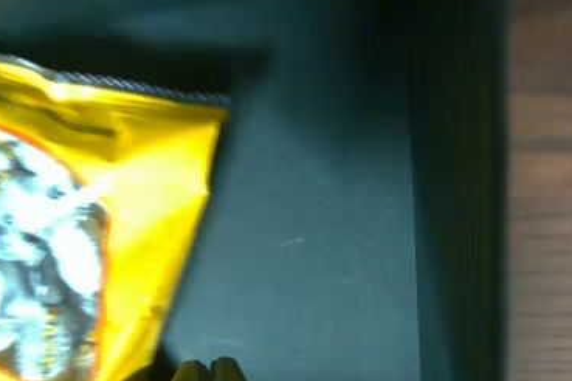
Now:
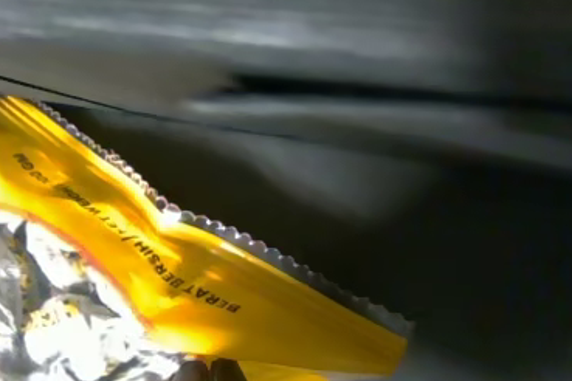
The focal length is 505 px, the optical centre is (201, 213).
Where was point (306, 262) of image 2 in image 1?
[155, 83]
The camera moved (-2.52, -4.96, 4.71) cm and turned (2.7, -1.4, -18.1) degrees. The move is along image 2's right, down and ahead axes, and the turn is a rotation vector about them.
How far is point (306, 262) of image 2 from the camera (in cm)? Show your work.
Match in image 1: (155, 83)
Lens distortion: small
Corrected for the turn = (155, 83) rotated by (-2.7, 1.4, 18.1) degrees = (206, 102)
Shift in y = 102 - 262 = -160 px
Pixels from centre = 102 - 213 = -111 px
Depth = (focal length * move down - pixels from centre * move ahead) / shift = (505 * (-4.96) - (-111) * 4.71) / (-160) = (-2504.8 - (-522.81)) / (-160) = -1981.99 / (-160) = 12.4 cm
